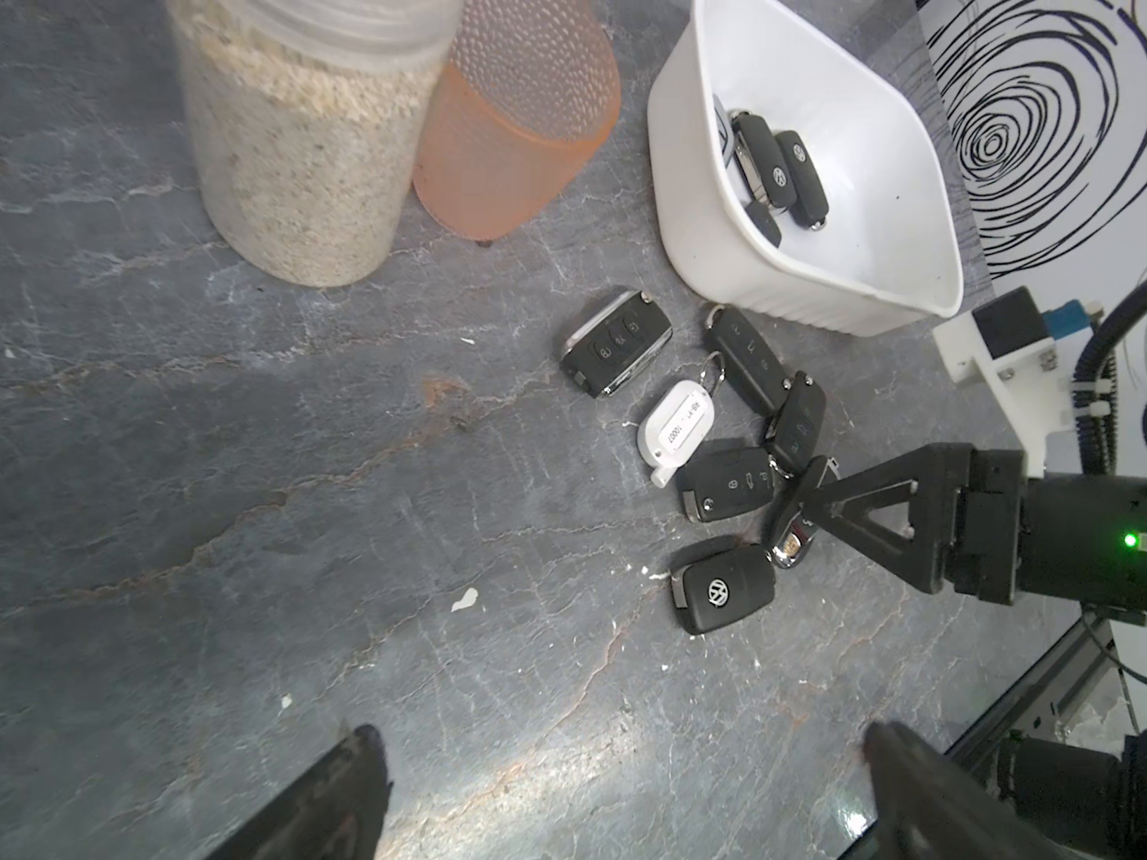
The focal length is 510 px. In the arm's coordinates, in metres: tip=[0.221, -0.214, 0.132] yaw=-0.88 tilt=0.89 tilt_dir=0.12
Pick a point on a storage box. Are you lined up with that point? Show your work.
Storage box: pixel (679, 197)
Where the gripper would land if lowered vertically: (445, 668)
Offset right in the image: about 0.093 m
Offset up in the image: about 0.214 m
Image right, in the arm's axes = (cos(yaw), sin(yaw)) = (cos(-0.88), sin(-0.88)) = (0.637, -0.771)
Image up, in the arm's axes = (-sin(yaw), cos(yaw)) = (0.771, 0.637)
Move = offset right * image right + offset up * image up = 0.093 * (0.637, -0.771) + 0.214 * (0.771, 0.637) = (0.224, 0.065) m
Target = tip + move = (0.221, -0.214) + (0.224, 0.065) = (0.445, -0.149) m
Distance to move = sqrt(0.224^2 + 0.065^2) = 0.233 m
Lined up (within 0.02 m)? 0.233 >= 0.02, so no
